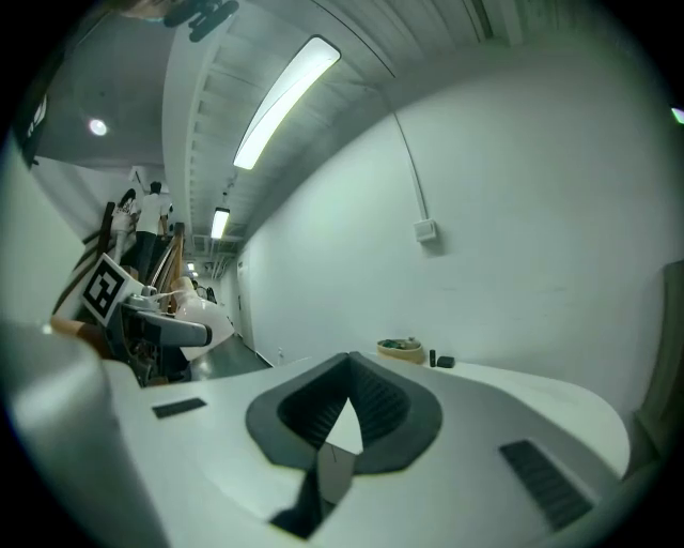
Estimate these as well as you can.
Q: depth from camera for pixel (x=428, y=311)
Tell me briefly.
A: About 66.4 centimeters from the camera.
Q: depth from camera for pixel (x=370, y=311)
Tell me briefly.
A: About 88.3 centimeters from the camera.
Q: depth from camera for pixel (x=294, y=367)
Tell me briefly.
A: About 8.4 centimeters from the camera.
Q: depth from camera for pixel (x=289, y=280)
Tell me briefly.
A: About 154.7 centimeters from the camera.
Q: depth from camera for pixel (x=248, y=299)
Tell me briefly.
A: About 265.5 centimeters from the camera.
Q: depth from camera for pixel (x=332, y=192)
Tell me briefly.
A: About 112.6 centimeters from the camera.
